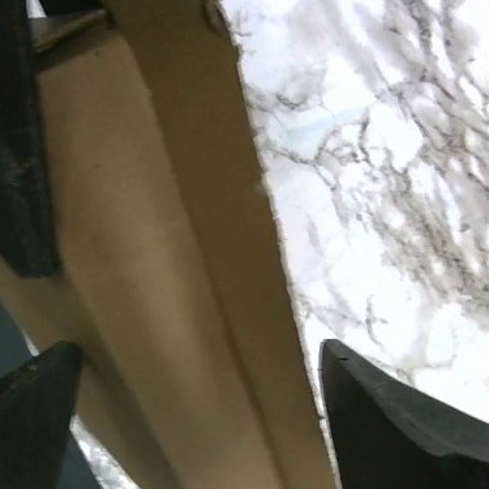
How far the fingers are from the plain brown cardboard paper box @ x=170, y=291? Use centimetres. 3.0
